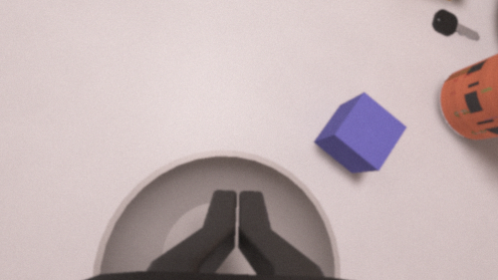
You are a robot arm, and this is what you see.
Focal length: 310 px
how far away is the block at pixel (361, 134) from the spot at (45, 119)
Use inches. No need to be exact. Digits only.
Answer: 7
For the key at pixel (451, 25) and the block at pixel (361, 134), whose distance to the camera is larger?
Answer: key
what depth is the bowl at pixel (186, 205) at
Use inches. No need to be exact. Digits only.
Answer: 7
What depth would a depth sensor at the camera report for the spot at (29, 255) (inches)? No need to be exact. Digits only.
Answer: 7
